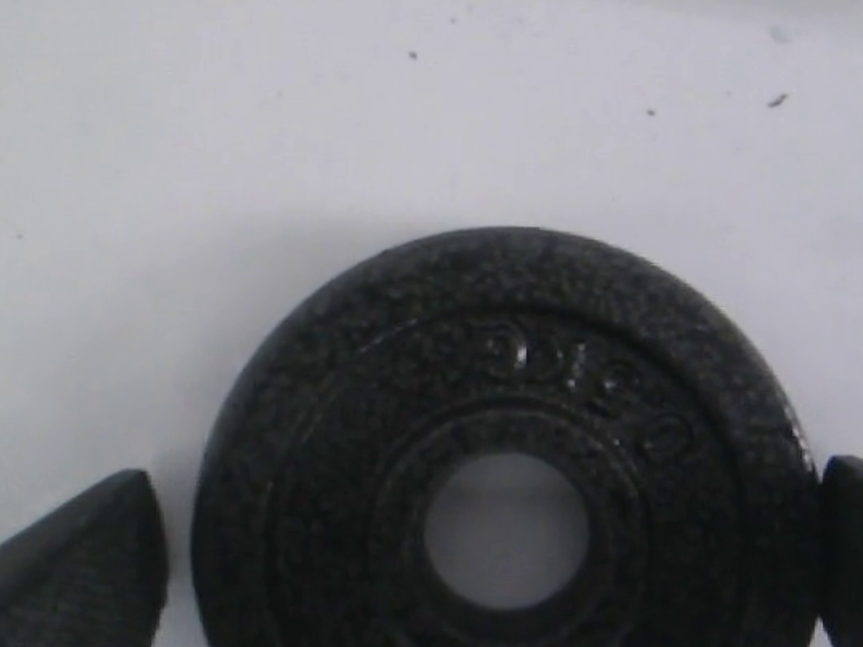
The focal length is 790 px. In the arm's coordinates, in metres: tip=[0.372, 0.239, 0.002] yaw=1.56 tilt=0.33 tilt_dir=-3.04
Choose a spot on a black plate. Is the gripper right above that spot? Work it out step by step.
Black plate: pixel (506, 502)
Where the gripper would land: (495, 531)
Offset right in the picture ~ 0.001 m
Offset up in the picture ~ 0.005 m
Picture right, in the arm's axes = (cos(yaw), sin(yaw)) = (cos(1.56), sin(1.56)) = (0.011, 1.000)
Picture up, in the arm's axes = (-sin(yaw), cos(yaw)) = (-1.000, 0.011)
Move = offset right * picture right + offset up * picture up = 0.001 * (0.011, 1.000) + 0.005 * (-1.000, 0.011) = (-0.005, 0.001) m
Target = tip + move = (0.372, 0.239) + (-0.005, 0.001) = (0.367, 0.240) m
Distance to move = sqrt((-0.005)**2 + 0.001**2) = 0.005 m
Lined up (within 0.02 m)? 0.005 < 0.02, so yes
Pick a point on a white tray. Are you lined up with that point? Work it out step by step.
White tray: pixel (456, 102)
Where the gripper would land: (495, 531)
Offset right in the picture ~ -0.008 m
Offset up in the picture ~ 0.066 m
Picture right, in the arm's axes = (cos(yaw), sin(yaw)) = (cos(1.56), sin(1.56)) = (0.011, 1.000)
Picture up, in the arm's axes = (-sin(yaw), cos(yaw)) = (-1.000, 0.011)
Move = offset right * picture right + offset up * picture up = -0.008 * (0.011, 1.000) + 0.066 * (-1.000, 0.011) = (-0.066, -0.007) m
Target = tip + move = (0.372, 0.239) + (-0.066, -0.007) = (0.306, 0.232) m
Distance to move = sqrt((-0.066)**2 + (-0.007)**2) = 0.066 m
Lined up (within 0.02 m)? 0.066 >= 0.02, so no
